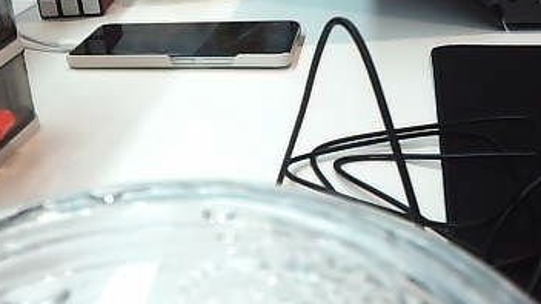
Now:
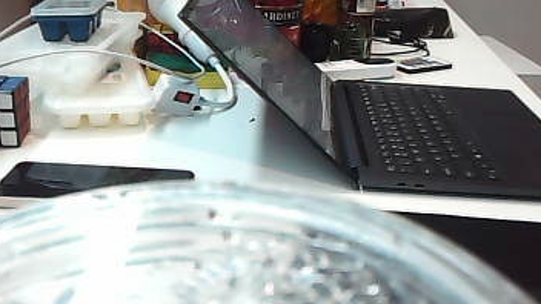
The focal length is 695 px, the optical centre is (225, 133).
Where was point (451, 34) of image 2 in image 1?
out of view
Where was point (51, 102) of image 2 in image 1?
out of view
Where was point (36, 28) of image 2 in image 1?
out of view
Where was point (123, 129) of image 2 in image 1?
out of view
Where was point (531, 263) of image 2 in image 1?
out of view
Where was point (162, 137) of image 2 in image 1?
out of view
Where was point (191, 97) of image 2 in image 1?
out of view
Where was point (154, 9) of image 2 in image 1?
out of view
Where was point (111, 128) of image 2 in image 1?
out of view
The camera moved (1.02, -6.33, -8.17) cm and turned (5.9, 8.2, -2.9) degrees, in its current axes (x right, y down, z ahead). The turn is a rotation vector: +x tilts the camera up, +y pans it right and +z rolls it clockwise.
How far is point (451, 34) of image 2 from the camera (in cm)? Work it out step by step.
Match in image 1: out of view, so can't triangulate
Estimated depth: about 121.0 cm
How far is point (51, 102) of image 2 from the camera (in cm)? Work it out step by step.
Match in image 1: out of view, so can't triangulate
Estimated depth: about 72.6 cm
